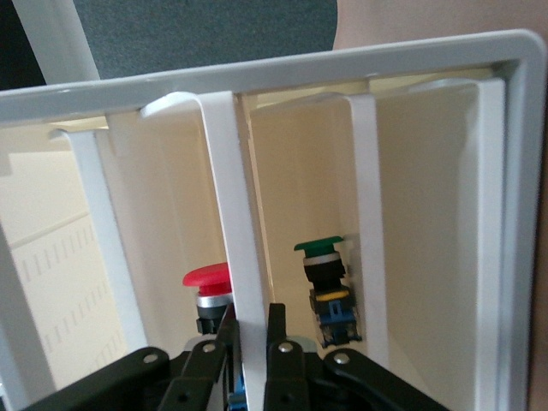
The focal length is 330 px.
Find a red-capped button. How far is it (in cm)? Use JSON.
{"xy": [211, 278], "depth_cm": 17.6}
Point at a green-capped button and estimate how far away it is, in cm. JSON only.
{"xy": [318, 247], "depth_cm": 24.6}
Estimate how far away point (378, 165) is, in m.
0.166
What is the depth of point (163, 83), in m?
0.144
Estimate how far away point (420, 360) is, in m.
0.299
